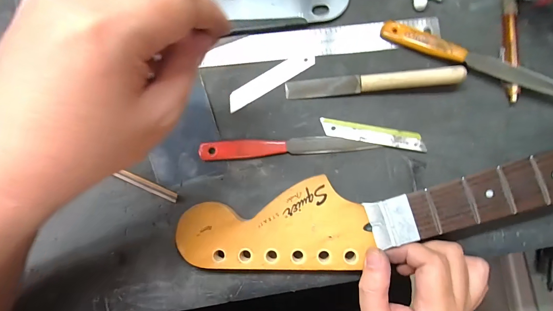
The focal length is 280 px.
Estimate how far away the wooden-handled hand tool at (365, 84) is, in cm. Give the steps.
Edges: (284, 91), (467, 74)
Physical size parallel to the image plane ≈ 17.9 cm
Size in the image = √((467 - 284)² + (91 - 74)²) = 184 px
Distance = focal length × physical size / size in the image = 280 × 17.9 / 184 = 27.2 cm
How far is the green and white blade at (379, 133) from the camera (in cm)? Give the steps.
Edges: (322, 126), (424, 143)
Physical size parallel to the image plane ≈ 10.2 cm
Size in the image = √((424 - 322)² + (143 - 126)²) = 103 px
Distance = focal length × physical size / size in the image = 280 × 10.2 / 103 = 27.7 cm
